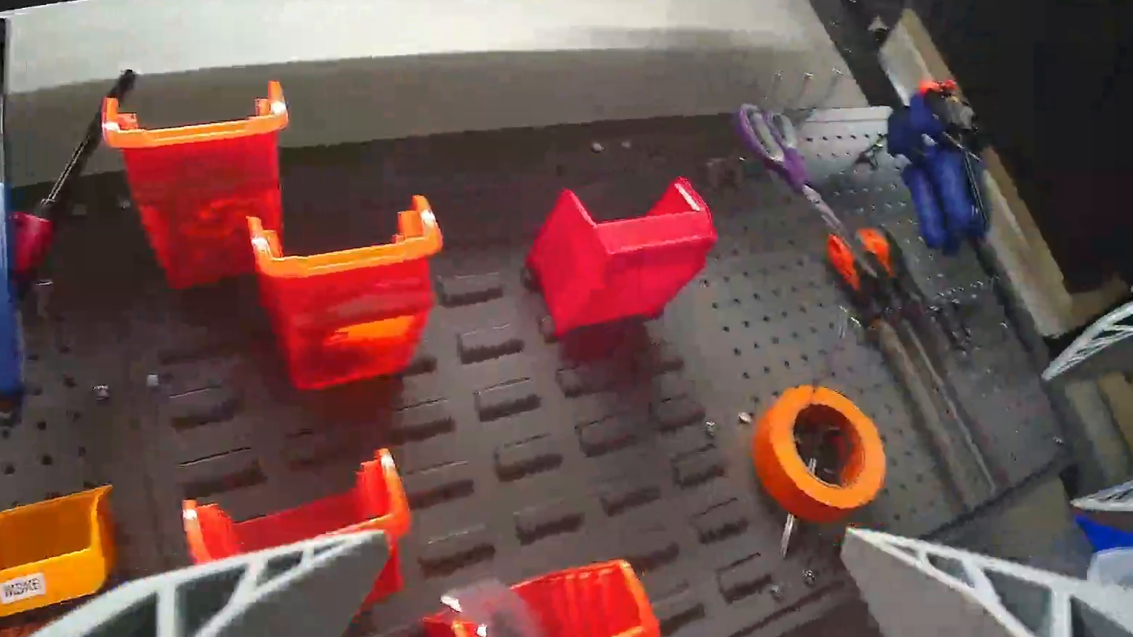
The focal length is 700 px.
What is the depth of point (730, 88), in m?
0.963
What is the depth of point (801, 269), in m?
0.741
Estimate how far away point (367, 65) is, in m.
0.761
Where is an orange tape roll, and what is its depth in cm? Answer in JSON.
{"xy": [816, 501], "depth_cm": 57.7}
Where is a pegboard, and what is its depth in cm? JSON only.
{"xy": [591, 446], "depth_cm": 57.8}
